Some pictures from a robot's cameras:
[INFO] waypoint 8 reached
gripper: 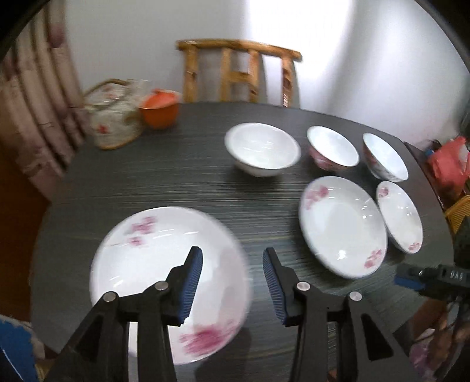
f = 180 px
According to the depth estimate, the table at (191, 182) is 281 mm from the camera.
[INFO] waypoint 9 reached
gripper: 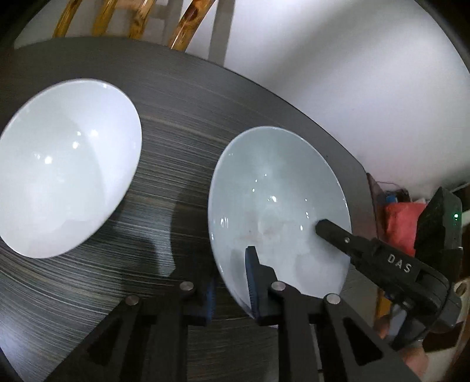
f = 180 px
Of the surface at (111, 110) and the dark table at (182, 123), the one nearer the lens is the surface at (111, 110).
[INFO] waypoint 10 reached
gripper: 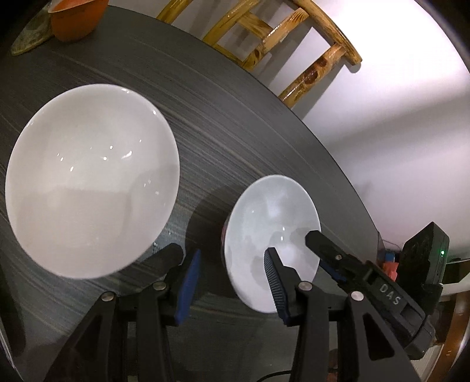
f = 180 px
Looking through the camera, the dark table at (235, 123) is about 193 mm away.
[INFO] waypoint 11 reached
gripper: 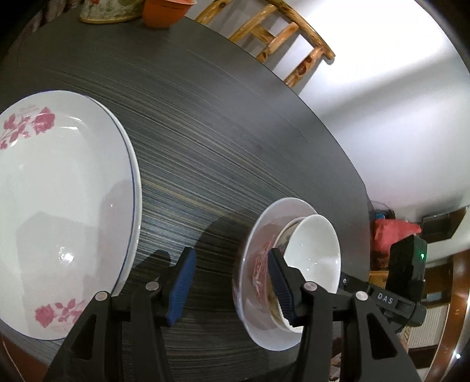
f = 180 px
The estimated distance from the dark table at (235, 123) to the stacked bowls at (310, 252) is 184 mm.
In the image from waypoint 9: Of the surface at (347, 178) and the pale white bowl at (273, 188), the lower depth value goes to the pale white bowl at (273, 188).
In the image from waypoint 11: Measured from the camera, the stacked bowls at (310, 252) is 177 mm away.
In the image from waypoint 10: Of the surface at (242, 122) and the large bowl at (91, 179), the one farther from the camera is the surface at (242, 122).
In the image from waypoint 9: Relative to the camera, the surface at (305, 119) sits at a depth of 305 mm.
